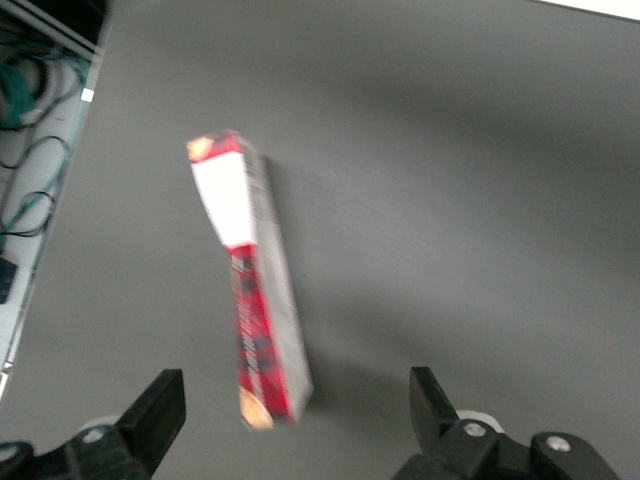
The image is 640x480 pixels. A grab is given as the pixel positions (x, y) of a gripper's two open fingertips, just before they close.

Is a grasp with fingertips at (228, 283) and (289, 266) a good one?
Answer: Yes

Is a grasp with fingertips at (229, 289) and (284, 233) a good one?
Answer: Yes

